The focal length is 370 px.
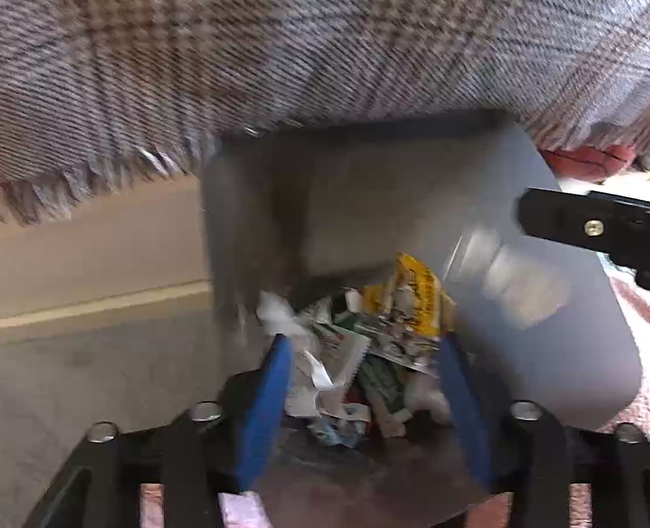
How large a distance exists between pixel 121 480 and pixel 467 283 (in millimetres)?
278

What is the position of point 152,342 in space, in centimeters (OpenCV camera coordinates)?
(-17.5, 7.9, 33.4)

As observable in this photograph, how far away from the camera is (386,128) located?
183 millimetres

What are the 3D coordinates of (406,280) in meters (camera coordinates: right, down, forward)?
(0.073, 0.015, 0.322)

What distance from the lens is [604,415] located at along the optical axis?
0.426ft

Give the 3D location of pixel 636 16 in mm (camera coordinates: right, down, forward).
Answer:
(163, -134, 106)

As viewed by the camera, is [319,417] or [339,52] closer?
[339,52]

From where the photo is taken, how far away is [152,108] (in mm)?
131

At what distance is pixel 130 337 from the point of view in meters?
0.332

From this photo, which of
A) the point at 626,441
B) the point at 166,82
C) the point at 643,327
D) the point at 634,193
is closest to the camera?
the point at 626,441

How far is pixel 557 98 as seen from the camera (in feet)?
0.571

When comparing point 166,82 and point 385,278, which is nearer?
point 166,82

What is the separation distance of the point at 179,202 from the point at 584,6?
0.277 meters

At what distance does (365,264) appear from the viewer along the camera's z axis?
33.3 cm

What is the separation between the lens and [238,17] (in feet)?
0.342

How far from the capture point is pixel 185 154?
16.2cm

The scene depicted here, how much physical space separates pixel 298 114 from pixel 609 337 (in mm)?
196

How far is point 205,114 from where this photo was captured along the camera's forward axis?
145 mm

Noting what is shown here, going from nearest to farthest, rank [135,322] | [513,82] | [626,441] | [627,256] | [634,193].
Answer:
[626,441], [627,256], [513,82], [135,322], [634,193]

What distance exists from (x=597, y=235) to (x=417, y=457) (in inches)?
9.46

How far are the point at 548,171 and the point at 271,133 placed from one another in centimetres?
15.8

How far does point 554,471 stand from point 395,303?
0.866ft

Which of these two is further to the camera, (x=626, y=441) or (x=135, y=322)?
(x=135, y=322)
